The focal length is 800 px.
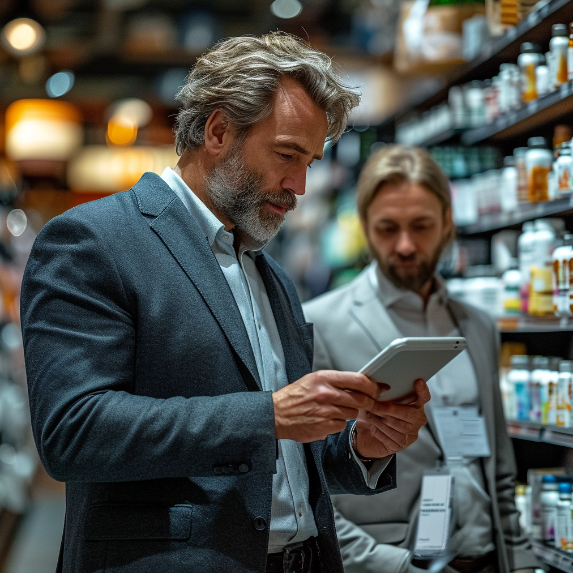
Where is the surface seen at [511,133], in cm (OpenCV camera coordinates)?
(97, -66, 343)

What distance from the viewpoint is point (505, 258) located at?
3296 mm

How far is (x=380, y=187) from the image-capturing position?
2924mm

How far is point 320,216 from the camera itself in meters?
6.22

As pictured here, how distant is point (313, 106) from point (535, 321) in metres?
1.32

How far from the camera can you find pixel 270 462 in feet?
5.19

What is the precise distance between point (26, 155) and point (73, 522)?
710 cm

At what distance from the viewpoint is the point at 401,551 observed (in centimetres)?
240

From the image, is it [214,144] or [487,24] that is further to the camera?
[487,24]

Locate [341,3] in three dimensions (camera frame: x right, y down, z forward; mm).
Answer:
(639, -3317, 9321)

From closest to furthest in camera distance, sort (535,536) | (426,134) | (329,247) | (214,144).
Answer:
1. (214,144)
2. (535,536)
3. (426,134)
4. (329,247)

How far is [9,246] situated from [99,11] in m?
3.67

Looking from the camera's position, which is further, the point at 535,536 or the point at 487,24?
the point at 487,24

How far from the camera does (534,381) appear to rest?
2.89m

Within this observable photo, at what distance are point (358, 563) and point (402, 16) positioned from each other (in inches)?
118

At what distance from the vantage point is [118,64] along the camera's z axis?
10020 mm

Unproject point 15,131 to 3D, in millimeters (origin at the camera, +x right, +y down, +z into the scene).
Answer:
(-2762, -1579, 8113)

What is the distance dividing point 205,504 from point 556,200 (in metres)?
1.69

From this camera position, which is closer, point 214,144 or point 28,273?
point 28,273

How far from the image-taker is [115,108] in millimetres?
9450

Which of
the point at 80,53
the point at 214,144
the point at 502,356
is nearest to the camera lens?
the point at 214,144

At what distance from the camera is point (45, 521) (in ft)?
23.0

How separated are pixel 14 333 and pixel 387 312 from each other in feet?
16.3
